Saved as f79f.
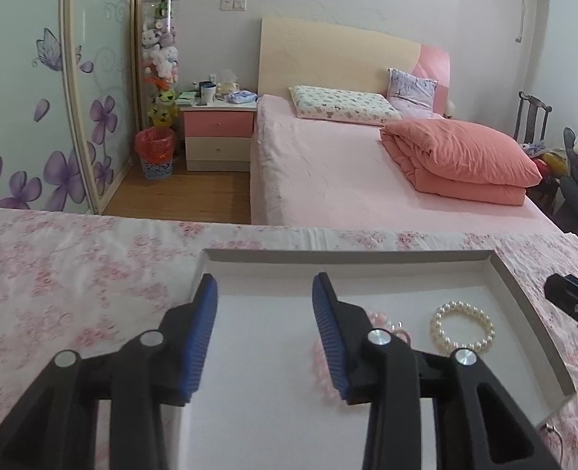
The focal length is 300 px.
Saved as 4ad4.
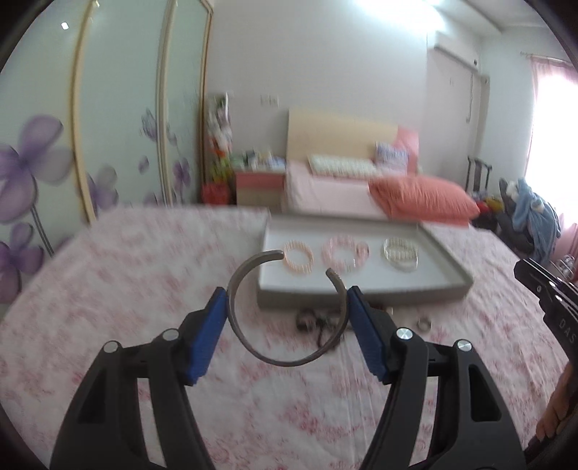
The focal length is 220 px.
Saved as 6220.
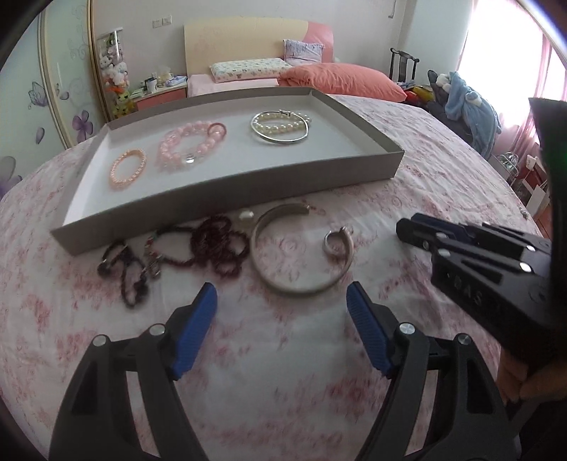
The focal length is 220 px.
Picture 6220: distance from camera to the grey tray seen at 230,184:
0.14 m
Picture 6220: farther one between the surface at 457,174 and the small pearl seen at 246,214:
the surface at 457,174
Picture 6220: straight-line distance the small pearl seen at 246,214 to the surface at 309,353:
0.10 m
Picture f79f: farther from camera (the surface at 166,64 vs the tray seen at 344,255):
the surface at 166,64
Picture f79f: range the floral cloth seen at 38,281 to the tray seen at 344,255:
0.31 m
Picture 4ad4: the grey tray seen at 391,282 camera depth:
0.30 m
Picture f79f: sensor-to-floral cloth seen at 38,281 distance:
0.22 m
